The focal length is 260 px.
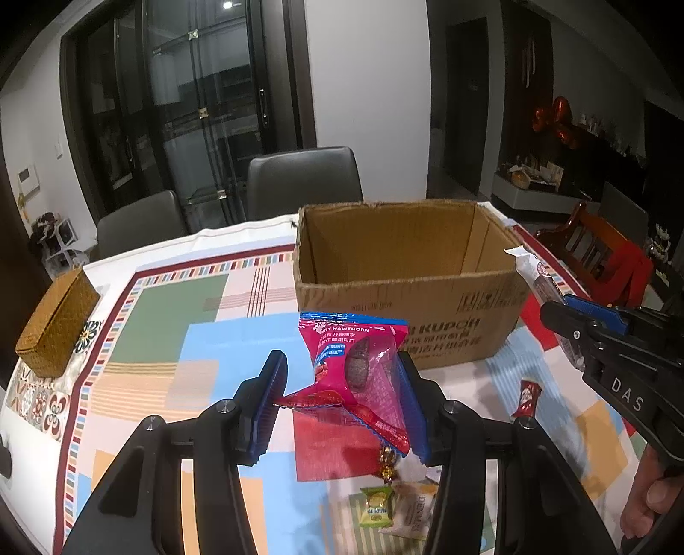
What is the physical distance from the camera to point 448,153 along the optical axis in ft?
9.62

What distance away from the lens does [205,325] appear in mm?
378

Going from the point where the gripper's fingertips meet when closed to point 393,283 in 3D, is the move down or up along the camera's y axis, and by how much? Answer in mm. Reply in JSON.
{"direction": "up", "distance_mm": 40}

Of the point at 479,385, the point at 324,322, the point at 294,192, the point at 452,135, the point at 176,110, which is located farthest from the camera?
the point at 452,135

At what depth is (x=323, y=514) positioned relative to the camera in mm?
183

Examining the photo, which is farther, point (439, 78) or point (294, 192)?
point (439, 78)

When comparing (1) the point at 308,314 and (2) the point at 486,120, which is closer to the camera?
(1) the point at 308,314

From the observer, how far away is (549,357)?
281 millimetres

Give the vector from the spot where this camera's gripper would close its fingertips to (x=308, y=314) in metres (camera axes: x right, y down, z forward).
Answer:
(-0.016, -0.022, 0.009)

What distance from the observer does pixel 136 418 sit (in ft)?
0.82

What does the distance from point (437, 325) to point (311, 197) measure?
28.42 inches

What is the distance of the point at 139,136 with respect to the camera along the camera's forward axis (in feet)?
3.42

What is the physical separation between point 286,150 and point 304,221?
1.20 m

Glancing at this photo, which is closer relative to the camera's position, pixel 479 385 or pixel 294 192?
pixel 479 385

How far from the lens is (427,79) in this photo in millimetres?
948

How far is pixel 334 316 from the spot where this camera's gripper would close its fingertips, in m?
0.02

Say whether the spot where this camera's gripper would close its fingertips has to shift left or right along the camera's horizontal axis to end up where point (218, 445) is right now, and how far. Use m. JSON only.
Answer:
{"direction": "left", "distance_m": 0.031}

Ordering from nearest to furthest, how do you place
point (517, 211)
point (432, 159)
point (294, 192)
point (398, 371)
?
point (398, 371) → point (294, 192) → point (517, 211) → point (432, 159)

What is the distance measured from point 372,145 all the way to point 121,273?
1221mm

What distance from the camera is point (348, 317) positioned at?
13.2 cm

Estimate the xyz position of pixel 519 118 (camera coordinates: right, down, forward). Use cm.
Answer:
(167.7, -160.2, 161.0)

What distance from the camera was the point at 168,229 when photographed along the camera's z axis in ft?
2.21

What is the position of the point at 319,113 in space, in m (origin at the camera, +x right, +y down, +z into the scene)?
(-0.095, -0.849, 1.053)

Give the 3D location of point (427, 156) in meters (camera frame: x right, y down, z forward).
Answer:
(0.483, -0.732, 1.243)

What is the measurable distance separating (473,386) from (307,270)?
0.787 ft

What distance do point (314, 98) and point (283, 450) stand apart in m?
1.32

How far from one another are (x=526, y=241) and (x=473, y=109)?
2686 millimetres
